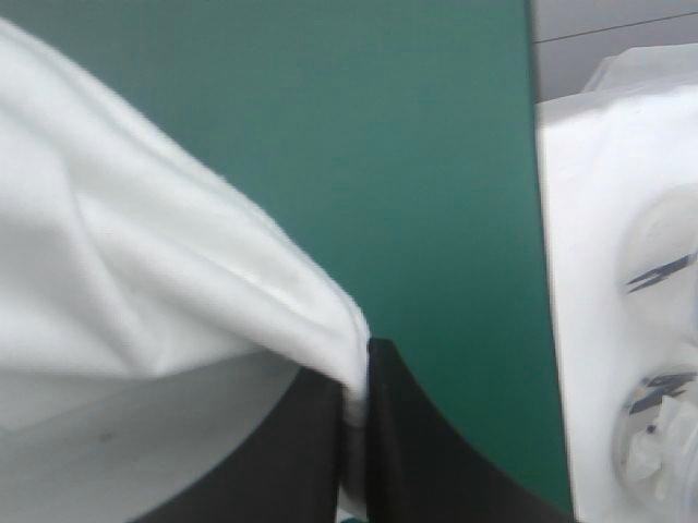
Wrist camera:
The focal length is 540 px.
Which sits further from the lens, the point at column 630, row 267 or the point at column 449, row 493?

The point at column 630, row 267.

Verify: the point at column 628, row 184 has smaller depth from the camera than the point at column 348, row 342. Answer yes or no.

No.

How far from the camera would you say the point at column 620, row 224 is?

~333 mm.

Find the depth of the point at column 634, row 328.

~350 mm.

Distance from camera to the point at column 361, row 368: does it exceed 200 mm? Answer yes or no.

No.

